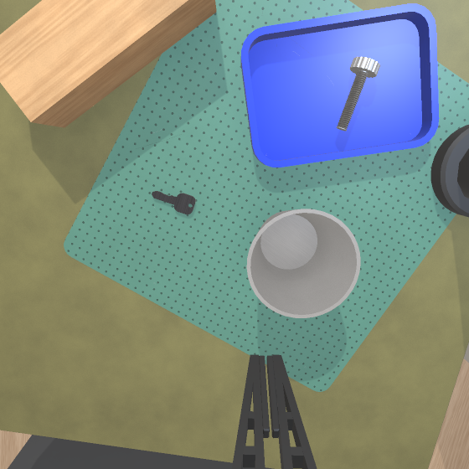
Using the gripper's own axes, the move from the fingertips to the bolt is 9 centimeters to the right, 8 centimeters up and 25 centimeters forward.
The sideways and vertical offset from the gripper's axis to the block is 13 centimeters to the left and 10 centimeters up.
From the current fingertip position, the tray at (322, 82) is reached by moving 6 centimeters to the right, 8 centimeters up and 26 centimeters forward.
